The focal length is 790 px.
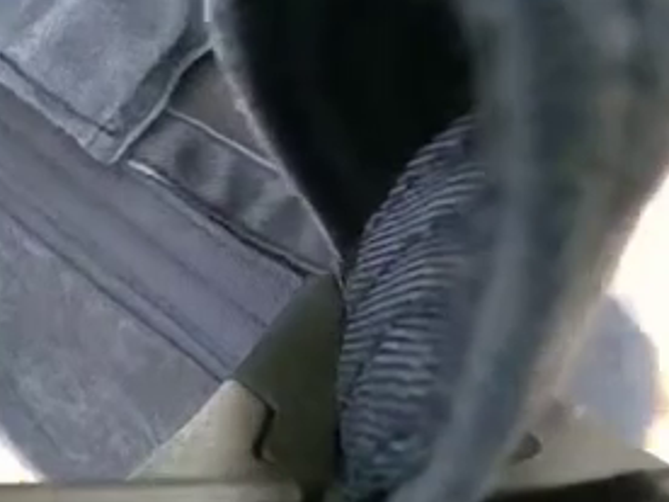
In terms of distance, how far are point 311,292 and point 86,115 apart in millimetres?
68

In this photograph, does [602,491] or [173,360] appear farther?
[173,360]

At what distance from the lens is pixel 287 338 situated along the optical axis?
0.279ft

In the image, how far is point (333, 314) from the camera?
9.1cm

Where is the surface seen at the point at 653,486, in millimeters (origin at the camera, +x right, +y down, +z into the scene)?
(16, 11, 41)

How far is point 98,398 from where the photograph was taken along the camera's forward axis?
154mm

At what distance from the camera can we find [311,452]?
2.49 inches

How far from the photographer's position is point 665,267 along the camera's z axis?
40.0 centimetres

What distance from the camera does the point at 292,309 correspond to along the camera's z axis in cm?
9.3

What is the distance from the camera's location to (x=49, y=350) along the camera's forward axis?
155 millimetres

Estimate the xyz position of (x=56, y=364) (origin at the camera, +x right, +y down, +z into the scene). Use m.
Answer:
(-0.055, 0.022, 0.155)

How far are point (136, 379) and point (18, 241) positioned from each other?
0.04m

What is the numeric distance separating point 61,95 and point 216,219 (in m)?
0.04

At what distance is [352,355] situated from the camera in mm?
81

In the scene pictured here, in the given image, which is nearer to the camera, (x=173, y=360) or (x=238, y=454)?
(x=238, y=454)

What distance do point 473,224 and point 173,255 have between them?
8.2 centimetres
